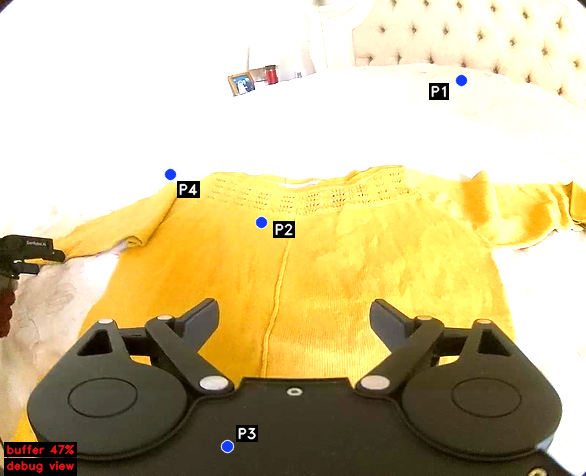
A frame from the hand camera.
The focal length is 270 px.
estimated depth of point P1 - 682 mm
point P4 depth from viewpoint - 430 mm
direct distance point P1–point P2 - 895 mm
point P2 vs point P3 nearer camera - point P3
